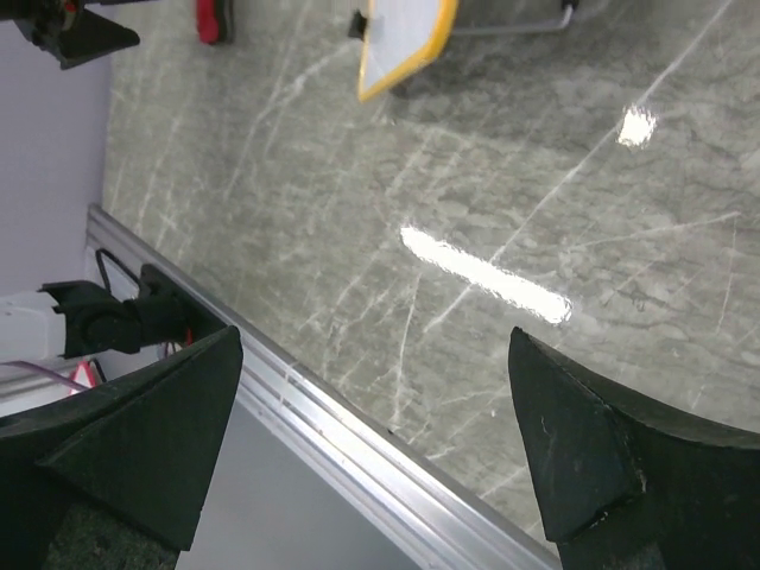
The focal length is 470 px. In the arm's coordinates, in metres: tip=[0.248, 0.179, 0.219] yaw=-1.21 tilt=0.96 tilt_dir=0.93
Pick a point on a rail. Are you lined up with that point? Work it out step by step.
Rail: at (346, 434)
Where the gripper would land if it went straight down: (574, 280)
Gap right in the image ≈ -0.209 m
Gap up in the image ≈ -0.164 m
Image right, in the arm's axes = (cos(yaw), sin(yaw)) = (cos(-1.21), sin(-1.21)) = (0.353, -0.936)
Image up, in the arm's axes = (-sin(yaw), cos(yaw)) = (0.936, 0.353)
Move = gap right × image right + gap up × image up = -0.209 × (0.353, -0.936) + (-0.164) × (0.936, 0.353) = (-0.227, 0.138) m
New position = tip + move = (0.248, 0.179) + (-0.227, 0.138) = (0.021, 0.317) m
Distance to move = √((-0.227)² + 0.138²) = 0.266 m
Lined up (within 0.02 m)? 0.266 ≥ 0.02, so no
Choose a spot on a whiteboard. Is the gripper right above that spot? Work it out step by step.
Whiteboard: at (398, 36)
Where the gripper would land if it went straight down: (574, 280)
Gap right in the image ≈ -0.067 m
Gap up in the image ≈ 0.140 m
Image right, in the arm's axes = (cos(yaw), sin(yaw)) = (cos(-1.21), sin(-1.21)) = (0.353, -0.936)
Image up, in the arm's axes = (-sin(yaw), cos(yaw)) = (0.936, 0.353)
Move = gap right × image right + gap up × image up = -0.067 × (0.353, -0.936) + 0.140 × (0.936, 0.353) = (0.107, 0.112) m
New position = tip + move = (0.248, 0.179) + (0.107, 0.112) = (0.355, 0.291) m
Distance to move = √(0.107² + 0.112²) = 0.155 m
Lined up (within 0.02 m)? 0.155 ≥ 0.02, so no
